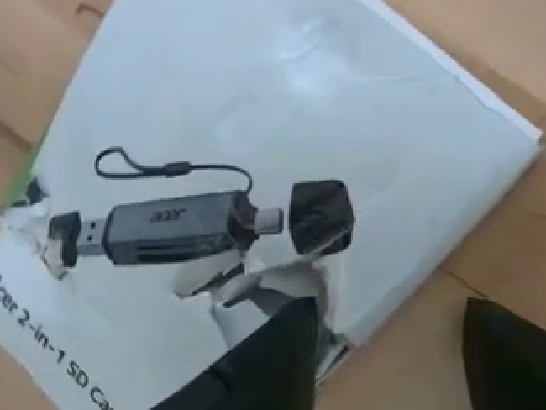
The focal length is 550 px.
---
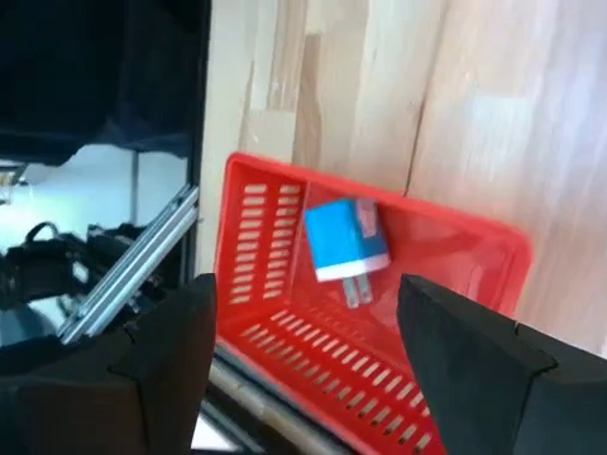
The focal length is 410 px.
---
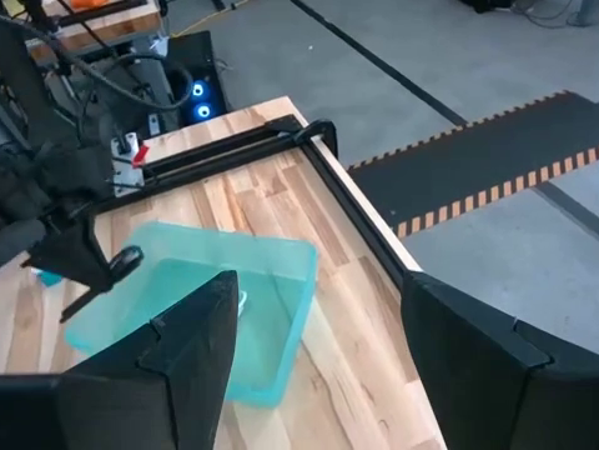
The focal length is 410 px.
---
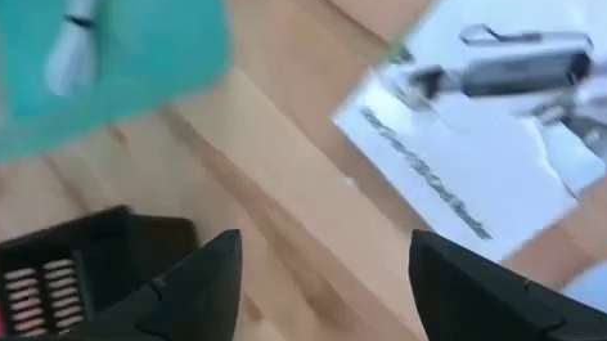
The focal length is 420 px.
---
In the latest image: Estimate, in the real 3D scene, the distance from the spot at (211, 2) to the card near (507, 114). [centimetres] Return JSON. {"result_cm": 16.2}
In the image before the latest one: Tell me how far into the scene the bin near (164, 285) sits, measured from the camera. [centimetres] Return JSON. {"result_cm": 55.8}
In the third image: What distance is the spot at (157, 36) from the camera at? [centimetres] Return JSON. {"result_cm": 149.8}
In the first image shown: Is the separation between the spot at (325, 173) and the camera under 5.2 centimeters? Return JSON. {"result": false}
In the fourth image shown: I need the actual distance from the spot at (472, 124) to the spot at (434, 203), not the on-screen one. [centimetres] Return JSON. {"result_cm": 3.2}
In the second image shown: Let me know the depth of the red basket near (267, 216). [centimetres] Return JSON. {"result_cm": 24.6}
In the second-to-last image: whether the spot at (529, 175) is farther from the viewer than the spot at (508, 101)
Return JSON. {"result": false}
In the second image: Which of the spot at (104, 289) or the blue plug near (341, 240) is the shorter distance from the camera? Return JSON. {"result": "blue plug near (341, 240)"}
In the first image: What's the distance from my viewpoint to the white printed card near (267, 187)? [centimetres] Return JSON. {"result_cm": 10.3}
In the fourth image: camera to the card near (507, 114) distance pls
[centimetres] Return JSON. {"result_cm": 14.4}
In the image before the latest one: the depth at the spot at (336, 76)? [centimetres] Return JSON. {"result_cm": 283.2}
